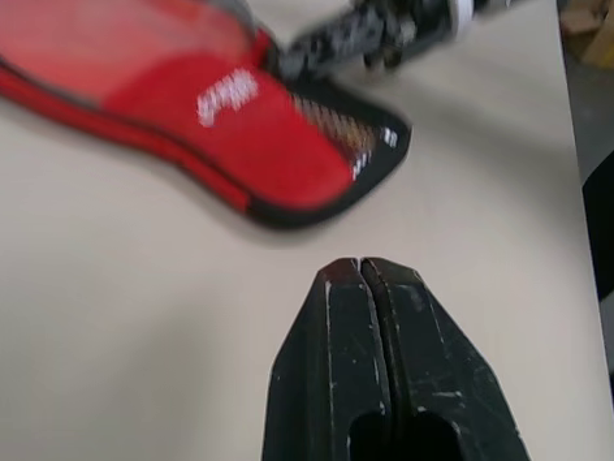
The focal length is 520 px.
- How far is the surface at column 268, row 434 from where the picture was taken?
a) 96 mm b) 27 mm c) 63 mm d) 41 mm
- c)
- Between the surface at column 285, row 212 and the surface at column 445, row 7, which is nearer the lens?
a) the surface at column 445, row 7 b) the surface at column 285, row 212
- b)
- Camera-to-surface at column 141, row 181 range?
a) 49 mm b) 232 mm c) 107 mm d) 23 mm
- b)
